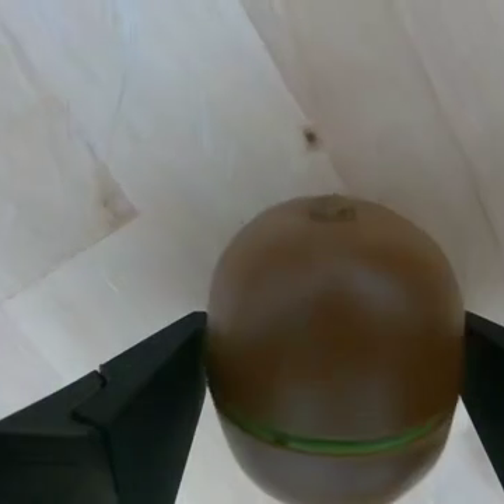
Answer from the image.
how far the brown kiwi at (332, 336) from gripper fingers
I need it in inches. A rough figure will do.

roughly 1 in

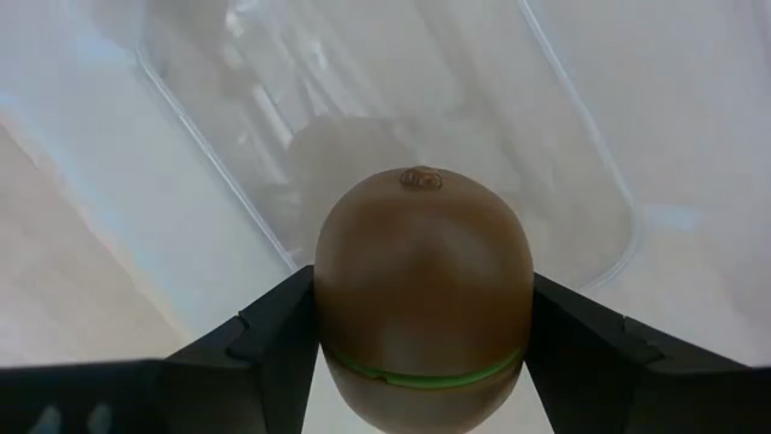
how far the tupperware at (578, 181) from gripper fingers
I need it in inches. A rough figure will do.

roughly 3 in

